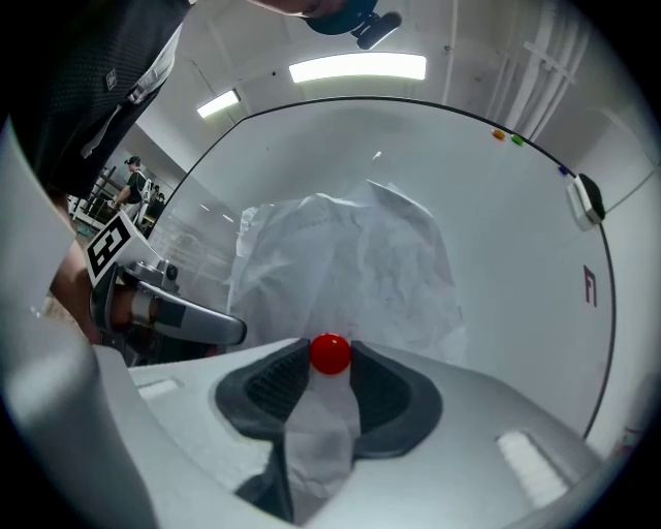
How far off is the spot at pixel [326, 293] from whoever took this picture?
14.5cm
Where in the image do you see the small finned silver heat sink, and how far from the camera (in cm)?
I can't spot any small finned silver heat sink.
